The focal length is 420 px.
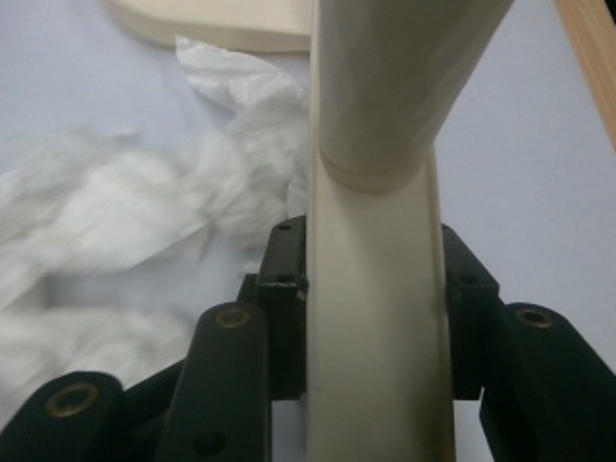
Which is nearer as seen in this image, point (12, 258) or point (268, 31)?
point (12, 258)

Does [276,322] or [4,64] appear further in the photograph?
[4,64]

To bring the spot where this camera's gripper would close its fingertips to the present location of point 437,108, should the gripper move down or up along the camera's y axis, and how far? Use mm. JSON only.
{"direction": "up", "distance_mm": 28}

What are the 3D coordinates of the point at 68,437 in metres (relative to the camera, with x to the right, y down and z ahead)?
(-0.030, 0.026, 0.052)

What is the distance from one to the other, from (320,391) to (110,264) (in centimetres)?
8.5

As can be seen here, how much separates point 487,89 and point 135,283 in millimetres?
207

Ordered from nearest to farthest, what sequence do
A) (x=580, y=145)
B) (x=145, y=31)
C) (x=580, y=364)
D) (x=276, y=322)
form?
1. (x=580, y=364)
2. (x=276, y=322)
3. (x=145, y=31)
4. (x=580, y=145)

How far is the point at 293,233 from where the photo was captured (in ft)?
0.330

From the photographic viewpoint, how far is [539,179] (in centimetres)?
22.3

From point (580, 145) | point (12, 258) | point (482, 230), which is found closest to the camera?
point (12, 258)

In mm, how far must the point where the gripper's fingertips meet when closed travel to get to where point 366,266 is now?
28

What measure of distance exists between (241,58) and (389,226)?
0.404 ft

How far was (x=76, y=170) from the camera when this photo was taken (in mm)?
151

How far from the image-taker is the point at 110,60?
0.550 ft

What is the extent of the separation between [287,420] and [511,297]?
120 mm

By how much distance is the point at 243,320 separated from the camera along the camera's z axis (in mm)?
74

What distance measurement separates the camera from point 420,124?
6.8 centimetres

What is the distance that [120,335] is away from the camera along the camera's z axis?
0.428 feet

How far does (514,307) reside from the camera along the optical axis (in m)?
0.074

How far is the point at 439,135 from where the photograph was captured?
21.0 cm

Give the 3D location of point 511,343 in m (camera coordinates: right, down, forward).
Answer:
(0.032, 0.018, 0.065)

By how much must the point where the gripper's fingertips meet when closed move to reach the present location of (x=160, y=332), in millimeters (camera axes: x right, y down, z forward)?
(-60, 25, 26)

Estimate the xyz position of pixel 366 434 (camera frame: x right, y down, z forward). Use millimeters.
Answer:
(11, 36, 74)

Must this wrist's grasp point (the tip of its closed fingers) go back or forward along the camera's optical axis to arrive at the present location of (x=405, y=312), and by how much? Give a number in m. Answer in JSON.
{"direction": "back", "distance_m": 0.031}

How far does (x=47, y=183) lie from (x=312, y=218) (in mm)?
108

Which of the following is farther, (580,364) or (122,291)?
(122,291)

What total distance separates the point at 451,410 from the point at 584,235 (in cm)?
19.4
